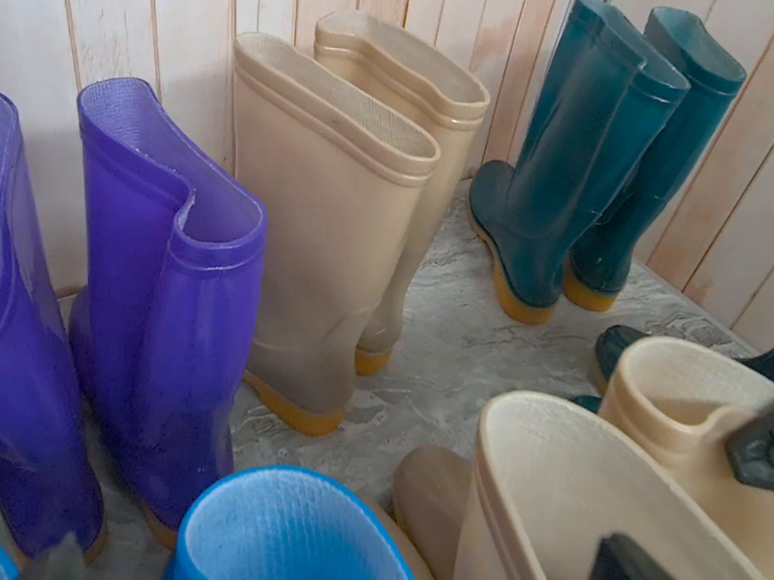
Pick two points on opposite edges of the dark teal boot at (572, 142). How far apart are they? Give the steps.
Actual size ~ 25.0 cm
Endpoints: (495, 269), (638, 35)
Apparent size = sqrt((638 - 495)**2 + (269 - 35)**2) = 274 px
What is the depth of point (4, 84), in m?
0.47
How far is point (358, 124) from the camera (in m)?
0.33
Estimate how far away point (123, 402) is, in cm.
34.8
